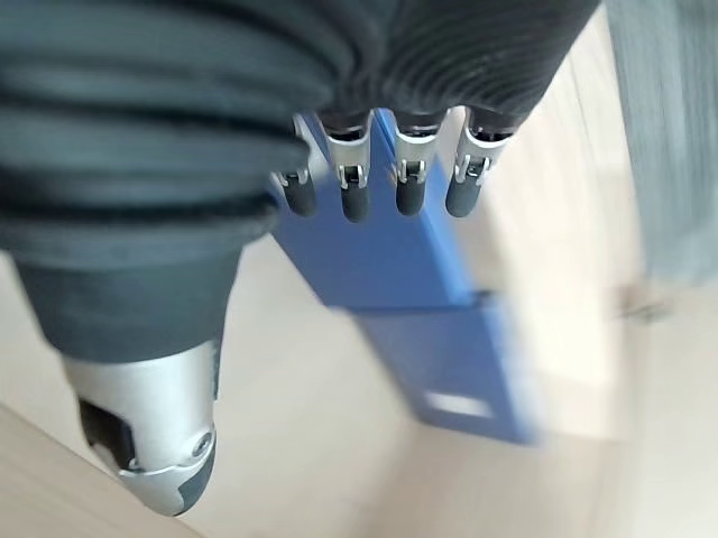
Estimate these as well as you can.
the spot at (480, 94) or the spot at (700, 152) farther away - the spot at (700, 152)
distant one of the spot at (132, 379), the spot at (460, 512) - the spot at (460, 512)
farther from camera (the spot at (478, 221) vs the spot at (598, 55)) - the spot at (598, 55)
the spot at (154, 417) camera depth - 6.7 centimetres
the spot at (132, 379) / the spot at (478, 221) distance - 40.1 centimetres
